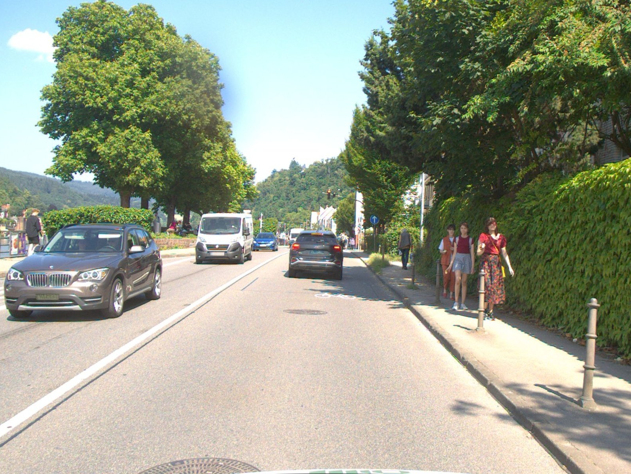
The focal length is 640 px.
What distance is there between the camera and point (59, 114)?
151ft

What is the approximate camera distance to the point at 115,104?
141ft

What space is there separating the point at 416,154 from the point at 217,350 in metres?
11.0

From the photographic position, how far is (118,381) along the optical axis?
6.25 meters

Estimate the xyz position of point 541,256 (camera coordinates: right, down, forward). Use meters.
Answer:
(3.85, 0.31, 10.80)

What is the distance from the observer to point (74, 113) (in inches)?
1740

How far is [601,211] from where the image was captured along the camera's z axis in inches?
332

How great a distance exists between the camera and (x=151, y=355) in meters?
7.39

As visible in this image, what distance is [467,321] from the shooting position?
33.5 ft

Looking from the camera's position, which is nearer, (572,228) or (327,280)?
(572,228)

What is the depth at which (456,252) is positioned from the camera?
12595 millimetres

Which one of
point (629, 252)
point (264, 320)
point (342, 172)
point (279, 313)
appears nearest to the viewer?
point (629, 252)

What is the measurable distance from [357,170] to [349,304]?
97.3 feet

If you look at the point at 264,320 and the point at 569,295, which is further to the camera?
the point at 264,320

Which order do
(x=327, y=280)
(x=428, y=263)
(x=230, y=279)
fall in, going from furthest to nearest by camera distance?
(x=428, y=263) → (x=327, y=280) → (x=230, y=279)

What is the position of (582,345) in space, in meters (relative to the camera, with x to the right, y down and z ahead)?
(3.51, 1.35, 8.33)

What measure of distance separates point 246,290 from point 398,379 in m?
9.06

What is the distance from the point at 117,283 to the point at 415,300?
6180 millimetres

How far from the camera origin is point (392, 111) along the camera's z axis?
58.2 ft

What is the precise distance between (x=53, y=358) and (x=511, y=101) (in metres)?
8.38

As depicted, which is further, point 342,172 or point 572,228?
point 342,172

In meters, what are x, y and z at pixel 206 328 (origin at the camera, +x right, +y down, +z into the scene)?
(-1.61, 1.28, 9.42)

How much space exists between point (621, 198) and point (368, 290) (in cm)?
942
